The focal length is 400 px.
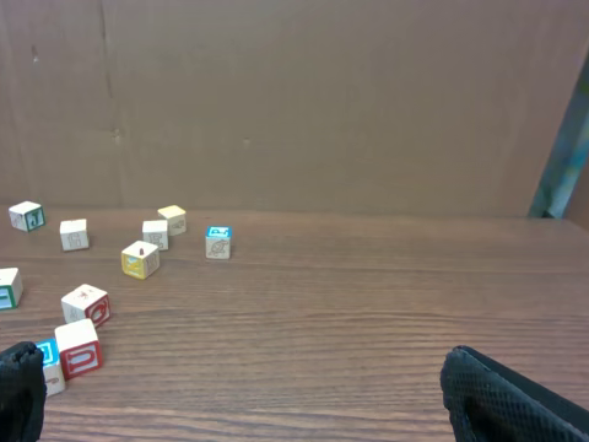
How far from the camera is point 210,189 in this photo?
609mm

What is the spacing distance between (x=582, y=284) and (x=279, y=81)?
0.462 meters

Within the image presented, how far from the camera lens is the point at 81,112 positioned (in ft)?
1.765

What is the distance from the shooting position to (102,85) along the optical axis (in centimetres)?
52.5

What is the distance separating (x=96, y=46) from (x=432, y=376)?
0.550 m

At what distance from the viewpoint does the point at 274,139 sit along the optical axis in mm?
586

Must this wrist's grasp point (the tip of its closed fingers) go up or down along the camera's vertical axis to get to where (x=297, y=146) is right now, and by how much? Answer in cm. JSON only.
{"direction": "up", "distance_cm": 14.5}

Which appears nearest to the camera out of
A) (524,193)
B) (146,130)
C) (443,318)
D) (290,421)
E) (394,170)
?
(290,421)

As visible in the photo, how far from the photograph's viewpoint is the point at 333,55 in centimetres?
54.8

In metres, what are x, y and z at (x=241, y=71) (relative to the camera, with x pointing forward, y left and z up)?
(0.540, 0.074, 0.205)

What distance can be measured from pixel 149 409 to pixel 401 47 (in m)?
0.529

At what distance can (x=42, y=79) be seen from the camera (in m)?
0.513

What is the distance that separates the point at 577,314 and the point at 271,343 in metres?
0.338

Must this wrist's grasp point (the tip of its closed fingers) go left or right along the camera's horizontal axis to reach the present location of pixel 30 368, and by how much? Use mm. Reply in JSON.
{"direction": "left", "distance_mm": 48}

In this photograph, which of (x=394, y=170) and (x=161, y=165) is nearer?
(x=161, y=165)

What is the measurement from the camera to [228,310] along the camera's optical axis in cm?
40.6

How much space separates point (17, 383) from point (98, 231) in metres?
0.497

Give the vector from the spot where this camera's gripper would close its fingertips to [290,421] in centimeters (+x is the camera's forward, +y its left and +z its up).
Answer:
(20.2, -0.6, -11.5)

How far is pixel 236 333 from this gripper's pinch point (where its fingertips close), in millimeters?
295

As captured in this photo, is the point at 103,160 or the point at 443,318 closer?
the point at 443,318

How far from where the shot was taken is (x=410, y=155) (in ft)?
2.058

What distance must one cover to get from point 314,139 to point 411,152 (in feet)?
0.499

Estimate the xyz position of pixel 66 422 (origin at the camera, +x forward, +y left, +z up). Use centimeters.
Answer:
(27.0, 16.4, -14.6)

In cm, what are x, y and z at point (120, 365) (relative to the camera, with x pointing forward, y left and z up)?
(32.4, 14.8, -12.3)

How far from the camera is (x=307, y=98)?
0.568m

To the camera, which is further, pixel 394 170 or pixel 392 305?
pixel 394 170

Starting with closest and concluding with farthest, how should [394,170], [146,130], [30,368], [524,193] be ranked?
1. [30,368]
2. [146,130]
3. [394,170]
4. [524,193]
